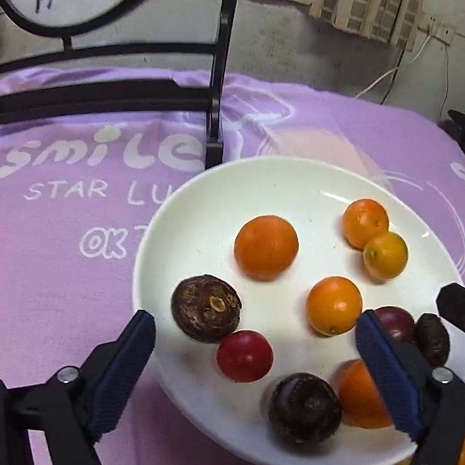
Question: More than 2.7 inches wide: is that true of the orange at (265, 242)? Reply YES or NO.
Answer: NO

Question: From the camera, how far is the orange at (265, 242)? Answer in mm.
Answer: 191 millimetres

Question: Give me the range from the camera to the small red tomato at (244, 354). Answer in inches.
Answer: 5.8 inches

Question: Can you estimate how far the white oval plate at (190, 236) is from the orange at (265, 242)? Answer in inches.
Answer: 2.3 inches

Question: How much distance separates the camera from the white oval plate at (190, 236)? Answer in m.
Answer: 0.213 metres

